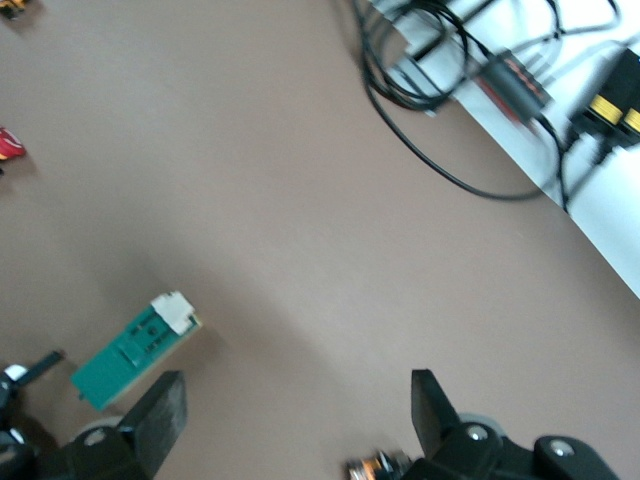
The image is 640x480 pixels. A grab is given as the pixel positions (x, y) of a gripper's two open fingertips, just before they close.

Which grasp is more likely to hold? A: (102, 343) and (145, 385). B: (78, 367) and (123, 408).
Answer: A

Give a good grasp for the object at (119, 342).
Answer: [[119, 323], [161, 372]]

